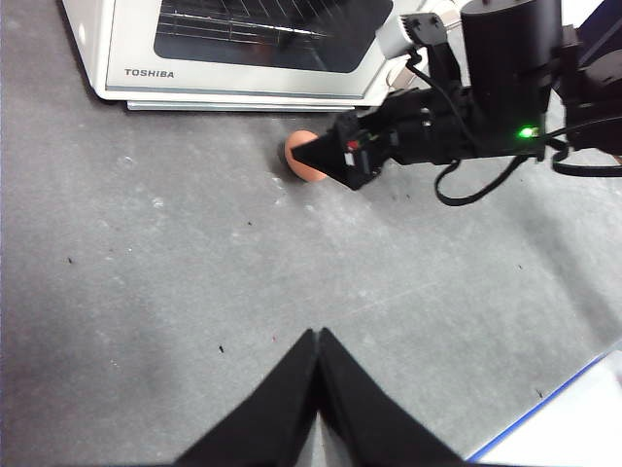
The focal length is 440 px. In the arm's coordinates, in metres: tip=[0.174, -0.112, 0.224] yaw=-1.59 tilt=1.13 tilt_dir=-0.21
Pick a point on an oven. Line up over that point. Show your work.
Oven: at (131, 49)
Spot straight below the gripper: below the image
Offset right in the image ≈ -0.120 m
Offset up in the image ≈ 0.286 m
Image right, in the arm's axes = (cos(yaw), sin(yaw)) = (cos(-1.59), sin(-1.59)) = (-0.019, -1.000)
Image up, in the arm's axes = (-sin(yaw), cos(yaw)) = (1.000, -0.019)
Move = offset right × image right + offset up × image up = -0.120 × (-0.019, -1.000) + 0.286 × (1.000, -0.019) = (0.288, 0.115) m
Target = tip + move = (0.174, -0.112) + (0.288, 0.115) = (0.462, 0.003) m
Distance to move = √(0.288² + 0.115²) = 0.310 m
Lined up before the move (within 0.02 m)? 0.310 ≥ 0.02, so no
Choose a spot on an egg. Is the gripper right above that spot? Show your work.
Egg: at (293, 142)
Spot straight below the gripper: below the image
Offset right in the image ≈ 0.036 m
Offset up in the image ≈ 0.314 m
Image right, in the arm's axes = (cos(yaw), sin(yaw)) = (cos(-1.59), sin(-1.59)) = (-0.019, -1.000)
Image up, in the arm's axes = (-sin(yaw), cos(yaw)) = (1.000, -0.019)
Move = offset right × image right + offset up × image up = 0.036 × (-0.019, -1.000) + 0.314 × (1.000, -0.019) = (0.313, -0.042) m
Target = tip + move = (0.174, -0.112) + (0.313, -0.042) = (0.487, -0.154) m
Distance to move = √(0.313² + (-0.042)²) = 0.316 m
Lined up (within 0.02 m)? 0.316 ≥ 0.02, so no
